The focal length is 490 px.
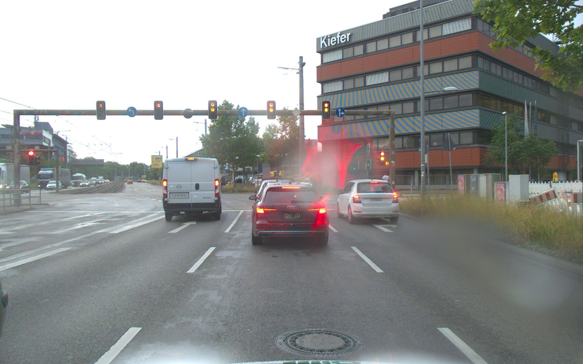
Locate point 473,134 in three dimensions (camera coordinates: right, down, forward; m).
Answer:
(19.45, -4.69, 53.82)

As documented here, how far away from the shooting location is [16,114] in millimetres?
28243

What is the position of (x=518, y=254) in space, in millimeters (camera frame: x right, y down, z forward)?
(4544, 1463, 10008)

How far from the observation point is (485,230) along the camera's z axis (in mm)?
12647

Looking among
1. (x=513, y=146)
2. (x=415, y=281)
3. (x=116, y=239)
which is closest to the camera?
(x=415, y=281)

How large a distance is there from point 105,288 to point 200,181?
434 inches

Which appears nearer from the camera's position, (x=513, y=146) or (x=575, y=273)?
(x=575, y=273)

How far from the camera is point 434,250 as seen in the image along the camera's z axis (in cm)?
1028

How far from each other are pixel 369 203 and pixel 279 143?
36.9 m

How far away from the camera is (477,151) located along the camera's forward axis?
52.9 m

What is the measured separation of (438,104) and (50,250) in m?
59.2

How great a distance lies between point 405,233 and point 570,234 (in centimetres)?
421

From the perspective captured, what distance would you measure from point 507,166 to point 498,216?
49.8 meters

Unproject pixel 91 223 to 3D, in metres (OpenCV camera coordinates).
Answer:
(-6.96, 1.44, 16.69)

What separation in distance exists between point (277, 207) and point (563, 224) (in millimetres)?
6040

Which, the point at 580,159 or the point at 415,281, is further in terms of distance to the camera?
the point at 580,159

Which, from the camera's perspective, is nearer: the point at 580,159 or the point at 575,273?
the point at 575,273

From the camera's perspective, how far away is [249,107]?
2902 cm

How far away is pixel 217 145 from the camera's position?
2396 inches

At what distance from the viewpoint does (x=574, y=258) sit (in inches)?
340

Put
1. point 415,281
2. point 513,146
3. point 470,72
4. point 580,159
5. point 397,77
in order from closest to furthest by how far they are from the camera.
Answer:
1. point 415,281
2. point 580,159
3. point 513,146
4. point 470,72
5. point 397,77

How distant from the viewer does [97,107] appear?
92.6 feet

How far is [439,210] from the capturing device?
1690 centimetres
